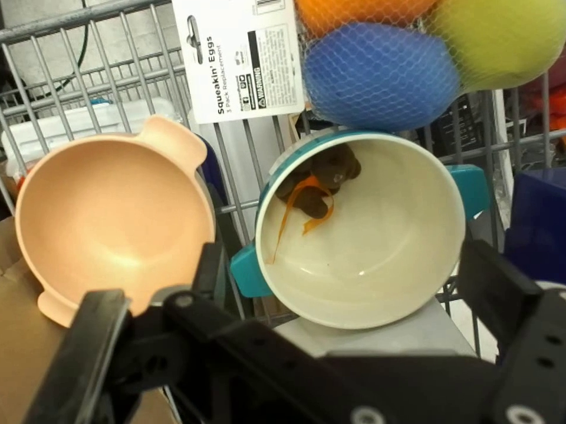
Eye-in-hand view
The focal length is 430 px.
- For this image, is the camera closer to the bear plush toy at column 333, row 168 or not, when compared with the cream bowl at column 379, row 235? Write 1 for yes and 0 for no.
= 1
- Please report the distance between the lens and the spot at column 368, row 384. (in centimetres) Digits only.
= 8.6
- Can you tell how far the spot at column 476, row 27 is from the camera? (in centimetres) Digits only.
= 23.5
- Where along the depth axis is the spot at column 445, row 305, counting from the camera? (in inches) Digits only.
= 13.6
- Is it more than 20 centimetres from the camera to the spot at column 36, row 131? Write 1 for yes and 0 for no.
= 1
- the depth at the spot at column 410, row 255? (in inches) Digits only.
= 12.1
